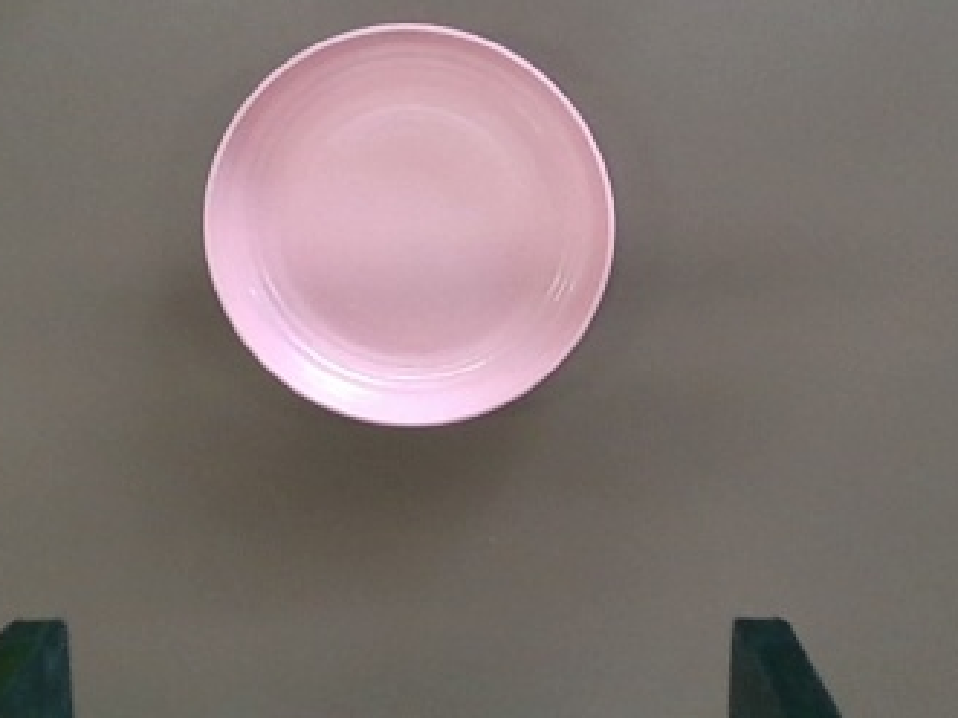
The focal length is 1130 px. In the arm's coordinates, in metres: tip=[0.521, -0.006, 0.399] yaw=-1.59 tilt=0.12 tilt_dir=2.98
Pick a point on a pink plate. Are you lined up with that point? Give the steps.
Pink plate: pixel (409, 224)
Spot straight below the gripper: (467, 178)
Error right in the picture ~ -0.030 m
Error up in the picture ~ -0.024 m
Picture right, in the arm's axes = (cos(yaw), sin(yaw)) = (cos(-1.59), sin(-1.59)) = (-0.019, -1.000)
Picture up, in the arm's axes = (-sin(yaw), cos(yaw)) = (1.000, -0.019)
Move = error right * picture right + error up * picture up = -0.030 * (-0.019, -1.000) + (-0.024) * (1.000, -0.019) = (-0.023, 0.030) m
Goal = tip + move = (0.521, -0.006) + (-0.023, 0.030) = (0.498, 0.024) m
Distance to move = sqrt((-0.023)**2 + 0.030**2) = 0.038 m
Lined up (within 0.02 m)? 0.038 >= 0.02, so no
